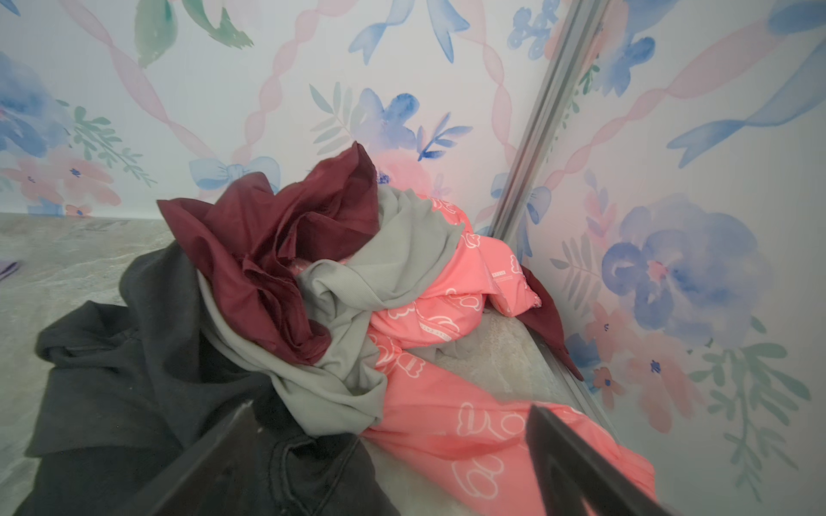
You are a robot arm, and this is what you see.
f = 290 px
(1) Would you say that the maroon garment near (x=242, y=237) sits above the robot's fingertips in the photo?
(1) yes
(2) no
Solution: 1
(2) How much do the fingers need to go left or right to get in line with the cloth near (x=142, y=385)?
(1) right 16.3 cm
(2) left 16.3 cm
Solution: 2
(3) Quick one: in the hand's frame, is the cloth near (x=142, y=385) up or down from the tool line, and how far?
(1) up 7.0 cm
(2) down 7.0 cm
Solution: 2
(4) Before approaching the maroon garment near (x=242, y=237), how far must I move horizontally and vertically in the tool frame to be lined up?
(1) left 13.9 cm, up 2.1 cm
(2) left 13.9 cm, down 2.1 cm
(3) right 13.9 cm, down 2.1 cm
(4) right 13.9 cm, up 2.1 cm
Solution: 2
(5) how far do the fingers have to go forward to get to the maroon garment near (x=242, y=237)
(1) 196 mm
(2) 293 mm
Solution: 1
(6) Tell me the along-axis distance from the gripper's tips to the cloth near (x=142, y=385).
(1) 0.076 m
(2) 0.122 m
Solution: 1
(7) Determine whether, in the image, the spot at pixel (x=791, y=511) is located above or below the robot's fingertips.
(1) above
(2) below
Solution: 2
